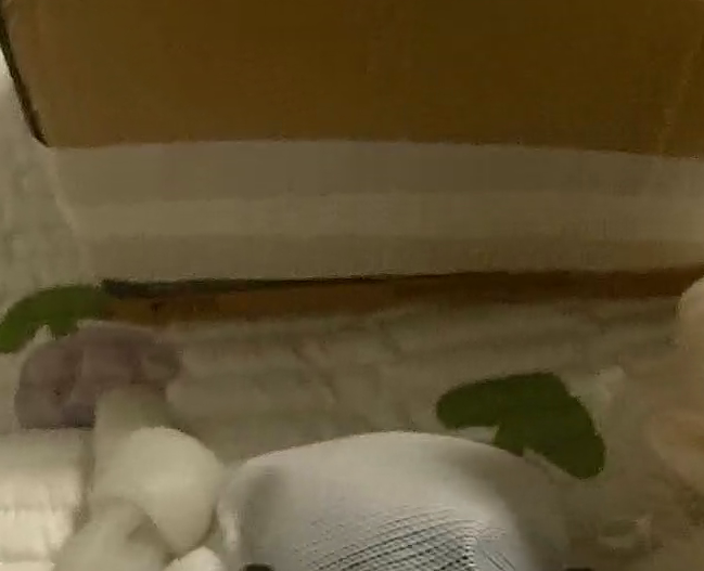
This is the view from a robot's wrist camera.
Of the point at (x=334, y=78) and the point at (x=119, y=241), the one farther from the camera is the point at (x=119, y=241).
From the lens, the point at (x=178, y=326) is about 19.3 cm away.
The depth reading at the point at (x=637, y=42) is 12.0 cm.
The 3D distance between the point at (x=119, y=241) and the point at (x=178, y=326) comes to 4.2 cm.
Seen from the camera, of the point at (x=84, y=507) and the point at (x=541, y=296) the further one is the point at (x=541, y=296).
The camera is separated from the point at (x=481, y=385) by 17.9 cm.
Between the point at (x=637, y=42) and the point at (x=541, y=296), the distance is 8.9 cm.
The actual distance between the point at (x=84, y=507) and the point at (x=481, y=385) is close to 10.9 cm.
